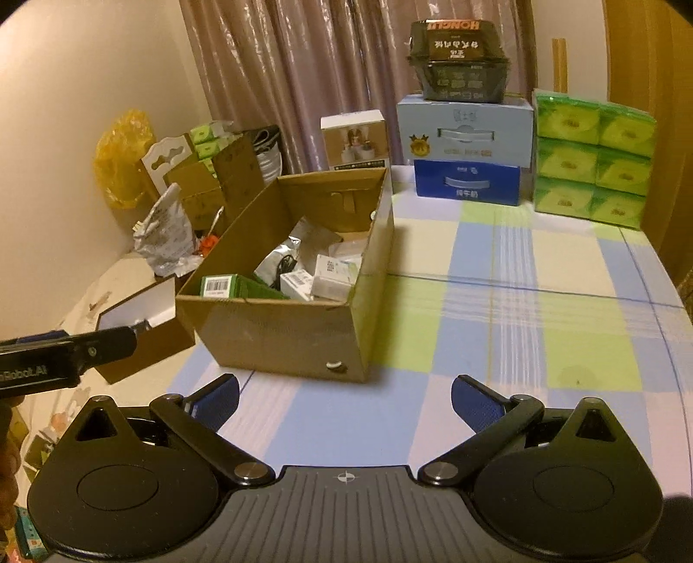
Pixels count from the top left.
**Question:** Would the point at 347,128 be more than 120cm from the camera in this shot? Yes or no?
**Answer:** no

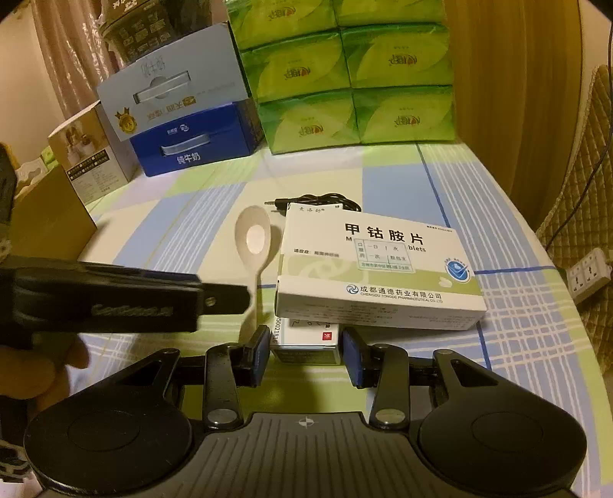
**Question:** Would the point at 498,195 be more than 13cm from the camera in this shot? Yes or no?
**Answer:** yes

